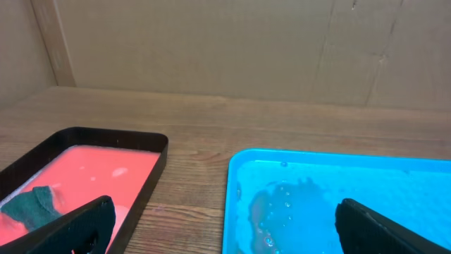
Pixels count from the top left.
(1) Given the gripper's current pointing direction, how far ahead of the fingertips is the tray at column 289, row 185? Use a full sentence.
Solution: Only counting the approach direction, the tray at column 289, row 185 is forward of the fingertip plane by 0.193 meters.
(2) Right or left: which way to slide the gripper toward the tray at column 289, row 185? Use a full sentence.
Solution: The lateral correction needed for the tray at column 289, row 185 is to the right.
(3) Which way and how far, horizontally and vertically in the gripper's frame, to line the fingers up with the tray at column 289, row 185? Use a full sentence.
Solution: Aligning the claw with the tray at column 289, row 185 in gripper coordinates takes 0.093 meters right and 0.152 meters down.
